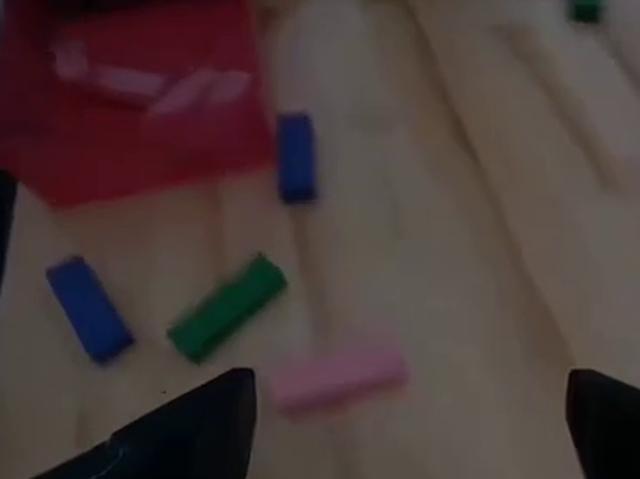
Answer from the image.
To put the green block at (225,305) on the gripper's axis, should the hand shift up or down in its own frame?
down
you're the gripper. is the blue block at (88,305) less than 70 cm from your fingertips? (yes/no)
yes
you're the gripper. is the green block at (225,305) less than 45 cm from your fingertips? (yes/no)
yes
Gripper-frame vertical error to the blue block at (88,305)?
down: 6.8 cm
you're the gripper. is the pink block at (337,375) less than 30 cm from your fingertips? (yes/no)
yes
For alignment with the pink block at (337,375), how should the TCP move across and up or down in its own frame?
left: 2.4 cm; down: 9.1 cm
